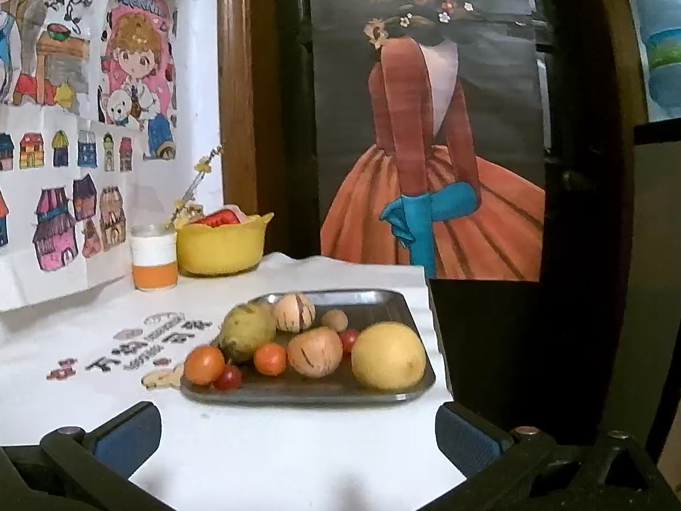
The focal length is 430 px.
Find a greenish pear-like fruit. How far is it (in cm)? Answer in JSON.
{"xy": [247, 331], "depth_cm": 37.4}
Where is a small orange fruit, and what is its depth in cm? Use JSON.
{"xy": [270, 357], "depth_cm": 35.8}
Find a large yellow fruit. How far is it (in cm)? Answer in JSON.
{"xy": [389, 356], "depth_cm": 29.7}
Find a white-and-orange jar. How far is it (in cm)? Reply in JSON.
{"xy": [154, 258], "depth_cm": 67.0}
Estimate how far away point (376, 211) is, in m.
1.05
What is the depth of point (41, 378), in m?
0.35
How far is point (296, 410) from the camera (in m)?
0.30
